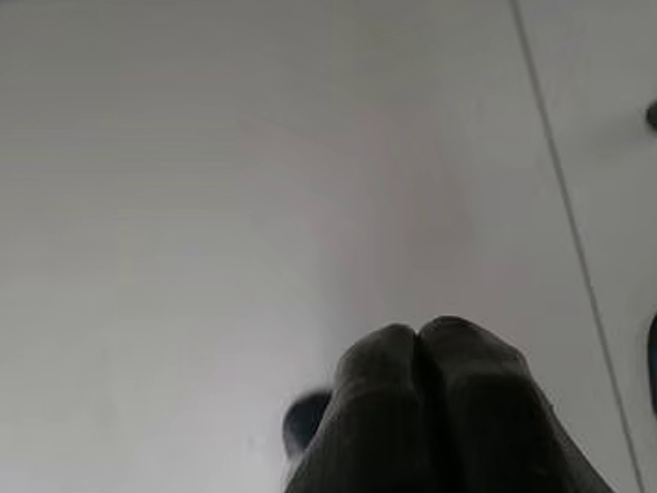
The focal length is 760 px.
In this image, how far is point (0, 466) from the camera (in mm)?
618

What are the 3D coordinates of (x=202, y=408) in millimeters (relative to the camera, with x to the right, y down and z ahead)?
(-105, 136, 624)

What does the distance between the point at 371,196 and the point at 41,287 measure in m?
0.286

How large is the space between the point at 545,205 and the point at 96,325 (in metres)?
0.394

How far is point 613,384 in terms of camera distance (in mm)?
635

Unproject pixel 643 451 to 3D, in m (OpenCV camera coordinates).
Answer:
(0.274, 0.178, 0.629)

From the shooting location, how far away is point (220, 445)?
2.038 ft

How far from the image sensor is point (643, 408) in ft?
2.080

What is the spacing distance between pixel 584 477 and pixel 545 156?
620mm

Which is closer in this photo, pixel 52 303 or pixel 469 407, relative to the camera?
pixel 469 407

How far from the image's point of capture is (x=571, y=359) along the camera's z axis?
0.637 metres

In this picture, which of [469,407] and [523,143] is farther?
[523,143]

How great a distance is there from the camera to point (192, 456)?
24.41 inches

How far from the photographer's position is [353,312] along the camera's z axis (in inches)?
24.98

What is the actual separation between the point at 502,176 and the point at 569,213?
6.6 cm

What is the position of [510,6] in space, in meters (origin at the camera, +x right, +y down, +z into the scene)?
(0.159, -0.208, 0.668)

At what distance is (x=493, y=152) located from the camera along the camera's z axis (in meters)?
0.653

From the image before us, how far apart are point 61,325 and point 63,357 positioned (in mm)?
26

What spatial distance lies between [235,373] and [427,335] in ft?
1.810

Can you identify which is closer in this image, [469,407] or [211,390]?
[469,407]

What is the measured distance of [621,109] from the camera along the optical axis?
66.7 cm
